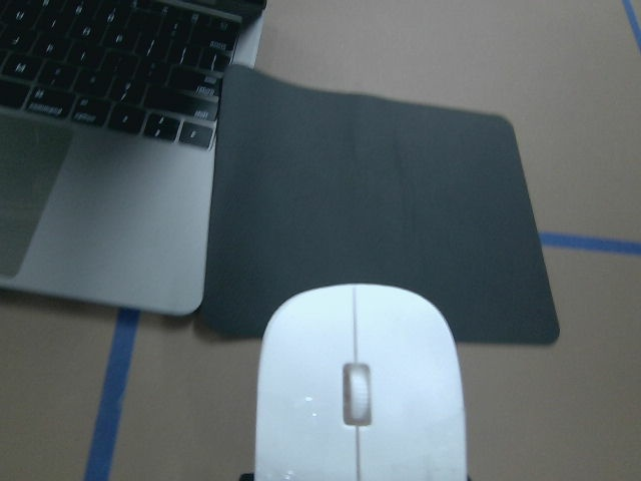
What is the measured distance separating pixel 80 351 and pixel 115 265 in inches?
1.67

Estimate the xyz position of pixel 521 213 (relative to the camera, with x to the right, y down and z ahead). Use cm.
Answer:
(13.3, -1.9, 30.9)

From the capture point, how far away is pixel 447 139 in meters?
0.323

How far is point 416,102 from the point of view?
33.3 cm

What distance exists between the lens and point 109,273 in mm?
223

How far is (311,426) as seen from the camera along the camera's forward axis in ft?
0.355

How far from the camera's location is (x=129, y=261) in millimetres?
228

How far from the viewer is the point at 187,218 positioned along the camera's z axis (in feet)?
0.807

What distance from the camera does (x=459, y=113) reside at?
33.7 cm

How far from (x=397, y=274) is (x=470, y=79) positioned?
18.7cm

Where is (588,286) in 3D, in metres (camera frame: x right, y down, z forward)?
(0.171, 0.028, 0.296)

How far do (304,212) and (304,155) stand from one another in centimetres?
4.1

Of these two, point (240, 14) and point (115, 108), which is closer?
point (115, 108)

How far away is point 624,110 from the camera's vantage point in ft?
1.272

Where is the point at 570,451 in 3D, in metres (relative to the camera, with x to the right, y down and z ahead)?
(0.131, 0.110, 0.244)

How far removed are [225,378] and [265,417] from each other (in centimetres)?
11.6

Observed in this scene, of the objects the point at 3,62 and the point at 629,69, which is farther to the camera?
the point at 629,69

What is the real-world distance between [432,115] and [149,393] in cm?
25.3

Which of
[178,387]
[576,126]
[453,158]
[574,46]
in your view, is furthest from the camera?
[574,46]

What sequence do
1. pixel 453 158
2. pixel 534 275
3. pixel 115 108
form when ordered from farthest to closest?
1. pixel 453 158
2. pixel 534 275
3. pixel 115 108

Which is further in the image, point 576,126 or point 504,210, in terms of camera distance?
point 576,126

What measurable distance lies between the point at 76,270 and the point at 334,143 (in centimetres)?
16.5

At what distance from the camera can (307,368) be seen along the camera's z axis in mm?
113
